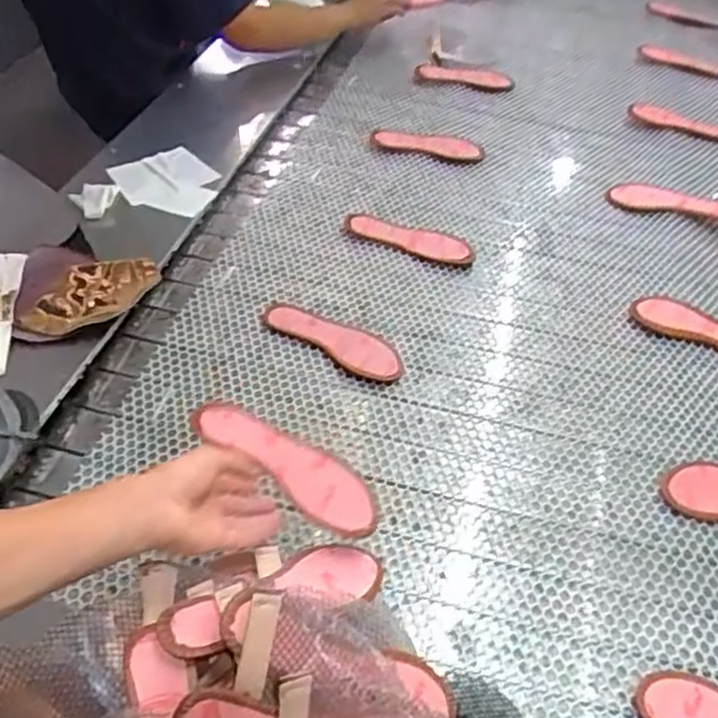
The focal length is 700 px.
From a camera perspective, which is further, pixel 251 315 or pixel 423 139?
pixel 423 139

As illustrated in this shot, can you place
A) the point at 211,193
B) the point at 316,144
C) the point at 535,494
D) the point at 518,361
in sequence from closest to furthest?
the point at 535,494, the point at 518,361, the point at 211,193, the point at 316,144

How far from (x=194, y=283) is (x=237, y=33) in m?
0.669

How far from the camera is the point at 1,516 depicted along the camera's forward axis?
0.462 meters

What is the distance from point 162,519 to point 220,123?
1050 mm

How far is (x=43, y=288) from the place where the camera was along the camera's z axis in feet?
3.258

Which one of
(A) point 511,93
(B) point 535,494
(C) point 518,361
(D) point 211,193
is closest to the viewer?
(B) point 535,494

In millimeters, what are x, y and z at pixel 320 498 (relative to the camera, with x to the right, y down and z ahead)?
(-40, 144, 723)

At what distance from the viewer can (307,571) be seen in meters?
0.669

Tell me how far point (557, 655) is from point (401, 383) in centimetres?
39.5

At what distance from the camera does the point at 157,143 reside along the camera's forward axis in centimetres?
133.2

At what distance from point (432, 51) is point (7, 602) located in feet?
5.032

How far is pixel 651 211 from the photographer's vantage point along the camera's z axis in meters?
1.288

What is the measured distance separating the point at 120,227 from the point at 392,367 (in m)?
0.513

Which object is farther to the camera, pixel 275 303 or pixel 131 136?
pixel 131 136

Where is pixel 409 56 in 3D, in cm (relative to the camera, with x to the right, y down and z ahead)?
(11.3, -68.3, 158.8)

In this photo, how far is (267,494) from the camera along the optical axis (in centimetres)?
68.2

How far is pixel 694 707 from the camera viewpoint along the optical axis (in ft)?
2.309

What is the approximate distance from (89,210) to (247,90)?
0.458 metres

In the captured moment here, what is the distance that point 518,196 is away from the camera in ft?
4.281

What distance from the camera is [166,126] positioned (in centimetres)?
132.1

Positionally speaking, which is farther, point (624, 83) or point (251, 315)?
point (624, 83)

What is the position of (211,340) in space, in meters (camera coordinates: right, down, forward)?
(-0.215, -0.027, 1.024)
